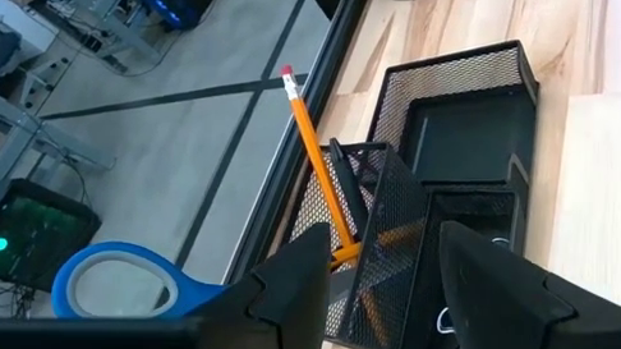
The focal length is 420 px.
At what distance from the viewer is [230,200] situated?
6.216 ft

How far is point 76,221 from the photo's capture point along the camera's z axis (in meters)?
2.395

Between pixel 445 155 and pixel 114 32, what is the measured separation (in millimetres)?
3369

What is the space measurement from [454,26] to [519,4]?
0.191 ft

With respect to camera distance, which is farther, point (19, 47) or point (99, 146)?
point (19, 47)

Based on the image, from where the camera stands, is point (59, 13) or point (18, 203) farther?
point (59, 13)

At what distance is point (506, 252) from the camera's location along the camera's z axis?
82 mm

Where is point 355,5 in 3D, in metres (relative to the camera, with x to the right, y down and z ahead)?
(0.052, -0.192, 0.465)

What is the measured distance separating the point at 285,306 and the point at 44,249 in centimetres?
264.6

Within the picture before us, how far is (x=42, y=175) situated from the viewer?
9.772 feet

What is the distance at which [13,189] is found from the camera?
2.246 metres

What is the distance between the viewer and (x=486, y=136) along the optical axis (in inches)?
11.55

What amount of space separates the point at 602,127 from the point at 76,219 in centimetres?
261.8

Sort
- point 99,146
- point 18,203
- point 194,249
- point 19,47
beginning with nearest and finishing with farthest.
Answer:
1. point 194,249
2. point 18,203
3. point 99,146
4. point 19,47

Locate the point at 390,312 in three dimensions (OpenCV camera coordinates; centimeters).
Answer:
(4.3, 7.4, 21.8)

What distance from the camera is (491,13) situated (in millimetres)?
353

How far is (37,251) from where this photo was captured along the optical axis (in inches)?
89.56

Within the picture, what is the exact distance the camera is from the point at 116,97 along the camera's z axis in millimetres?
3446

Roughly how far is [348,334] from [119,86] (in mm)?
3777

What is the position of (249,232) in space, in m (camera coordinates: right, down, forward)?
(-0.053, 0.051, 0.373)

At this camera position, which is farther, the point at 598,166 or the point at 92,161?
the point at 92,161

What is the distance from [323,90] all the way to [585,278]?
292 millimetres

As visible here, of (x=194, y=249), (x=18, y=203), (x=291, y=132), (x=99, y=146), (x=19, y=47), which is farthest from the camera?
(x=19, y=47)
